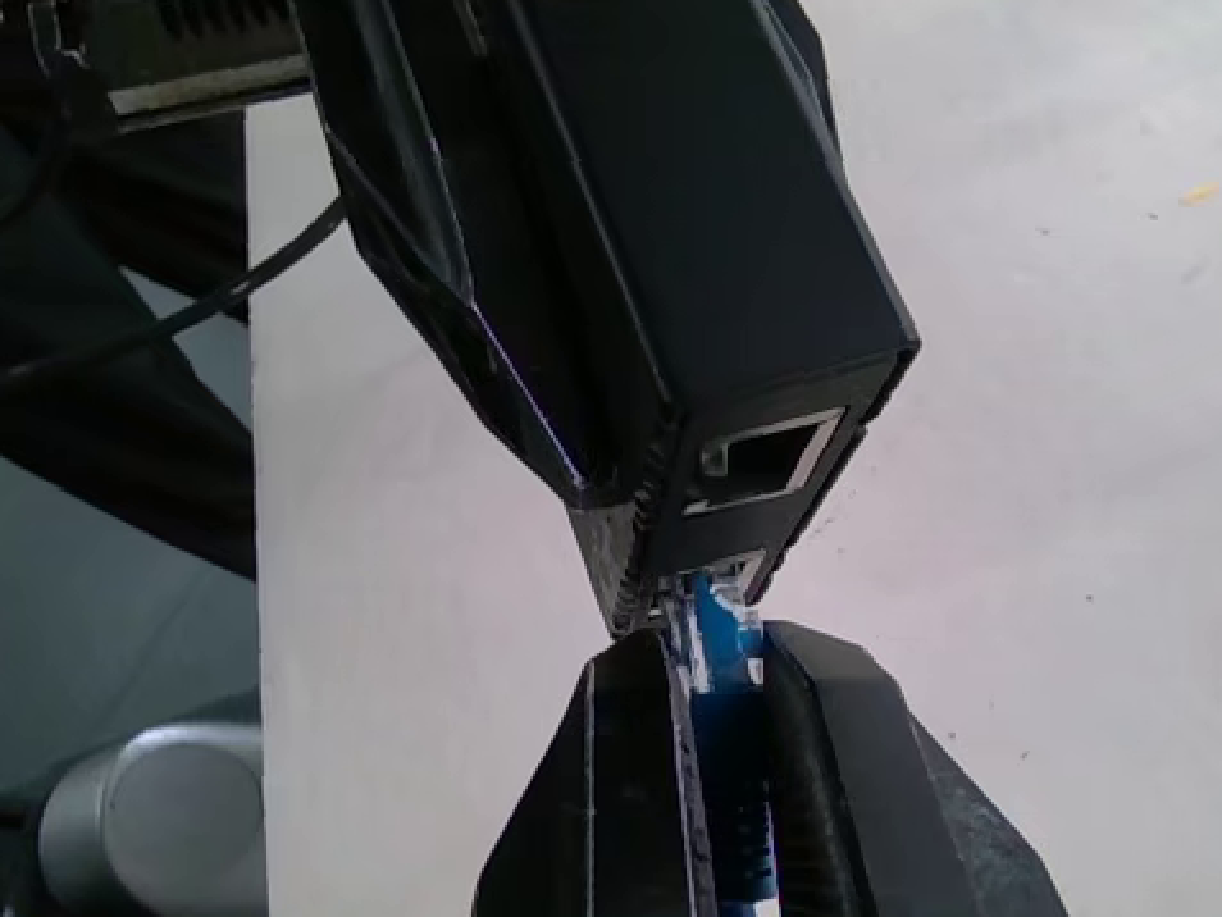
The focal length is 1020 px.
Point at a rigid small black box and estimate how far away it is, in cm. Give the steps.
Position in the image: (667, 254)
Endpoints: (580, 312), (881, 266)
Size in the image = √((881 - 580)² + (312 - 266)²) = 304 px
Physical size ≈ 2.2 cm
Distance from the camera = focal length · physical size / size in the image = 1020 · 2.2 / 304 = 7.4 cm
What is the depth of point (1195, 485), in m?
0.203
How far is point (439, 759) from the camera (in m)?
0.182
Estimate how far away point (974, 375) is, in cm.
23.0
